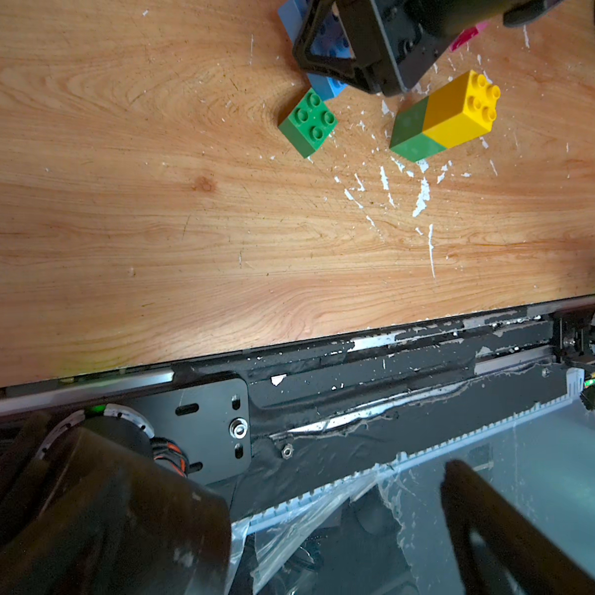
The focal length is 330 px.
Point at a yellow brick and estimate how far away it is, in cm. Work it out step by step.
Position in the image: (460, 112)
Opposite edges: (446, 84), (477, 137)
Apparent size = √((477 − 446)² + (137 − 84)²) = 61 px
Real size ≈ 4.4 cm
Depth = focal length × real size / apparent size = 330 × 4.4 / 61 = 23.8 cm
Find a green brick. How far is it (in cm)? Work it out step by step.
Position in the image: (308, 127)
Opposite edges: (293, 108), (325, 140)
Apparent size = √((325 − 293)² + (140 − 108)²) = 45 px
Real size ≈ 3.2 cm
Depth = focal length × real size / apparent size = 330 × 3.2 / 45 = 23.5 cm
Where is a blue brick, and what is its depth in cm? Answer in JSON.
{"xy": [324, 88], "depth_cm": 25.2}
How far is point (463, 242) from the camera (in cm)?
34.4
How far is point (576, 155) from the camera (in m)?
0.42
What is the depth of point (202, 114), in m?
0.23
